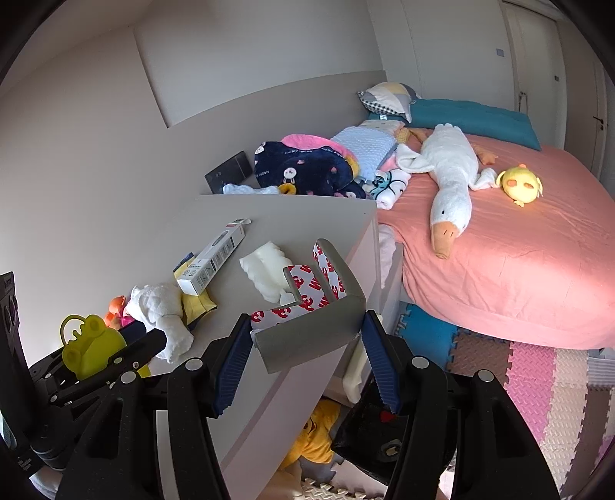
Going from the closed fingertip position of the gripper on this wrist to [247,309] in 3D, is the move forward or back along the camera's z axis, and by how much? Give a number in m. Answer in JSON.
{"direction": "forward", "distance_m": 0.137}

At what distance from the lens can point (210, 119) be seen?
566mm

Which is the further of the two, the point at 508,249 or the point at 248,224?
the point at 508,249

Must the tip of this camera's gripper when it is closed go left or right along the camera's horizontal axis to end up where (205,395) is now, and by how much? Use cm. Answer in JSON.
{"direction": "left", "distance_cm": 3.4}

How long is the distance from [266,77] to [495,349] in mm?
1441

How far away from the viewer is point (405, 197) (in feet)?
2.649

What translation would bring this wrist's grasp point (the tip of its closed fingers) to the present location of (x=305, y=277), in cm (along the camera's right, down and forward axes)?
(-0.3, -2.6, 1.3)

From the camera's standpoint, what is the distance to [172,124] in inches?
18.62

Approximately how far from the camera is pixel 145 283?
1.196 ft

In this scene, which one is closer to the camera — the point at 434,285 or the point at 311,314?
the point at 311,314

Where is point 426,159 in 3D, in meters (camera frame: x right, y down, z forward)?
(0.496, -0.413, 0.836)

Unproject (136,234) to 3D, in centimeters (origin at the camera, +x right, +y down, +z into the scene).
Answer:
(-42.3, -6.0, 46.9)

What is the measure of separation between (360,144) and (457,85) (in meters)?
2.143

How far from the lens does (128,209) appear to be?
17.26 inches

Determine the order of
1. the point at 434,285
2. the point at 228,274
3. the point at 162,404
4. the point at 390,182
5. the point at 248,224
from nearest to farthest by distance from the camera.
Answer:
1. the point at 162,404
2. the point at 228,274
3. the point at 248,224
4. the point at 434,285
5. the point at 390,182

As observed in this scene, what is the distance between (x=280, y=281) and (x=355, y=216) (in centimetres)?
16.0

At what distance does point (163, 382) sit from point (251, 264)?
21.3cm

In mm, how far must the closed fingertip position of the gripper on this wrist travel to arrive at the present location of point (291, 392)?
145

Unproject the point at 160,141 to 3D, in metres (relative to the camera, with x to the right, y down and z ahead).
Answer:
(-0.375, -0.298, 0.461)

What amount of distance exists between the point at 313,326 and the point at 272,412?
0.159m

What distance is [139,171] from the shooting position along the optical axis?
1.438 feet

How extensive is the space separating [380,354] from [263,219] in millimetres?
347

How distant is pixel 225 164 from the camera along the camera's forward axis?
25.76 inches

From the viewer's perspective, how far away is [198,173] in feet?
1.933

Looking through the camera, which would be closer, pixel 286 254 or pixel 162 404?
pixel 162 404

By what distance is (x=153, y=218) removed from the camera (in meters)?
0.504

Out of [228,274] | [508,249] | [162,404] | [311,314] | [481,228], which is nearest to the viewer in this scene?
[162,404]
